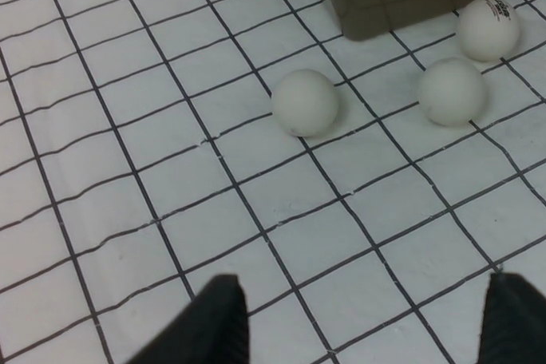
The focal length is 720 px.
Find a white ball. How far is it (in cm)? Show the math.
Position in the image: (488, 30)
Opposite edges: (456, 29), (520, 29)
Span in the image = 520 - 456 = 64 px
True span ≈ 3.9 cm
Depth = focal length * true span / span in the image = 720 * 3.9 / 64 = 43.9 cm
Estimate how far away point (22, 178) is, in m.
0.43
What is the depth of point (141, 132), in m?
0.45
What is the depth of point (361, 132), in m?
0.44
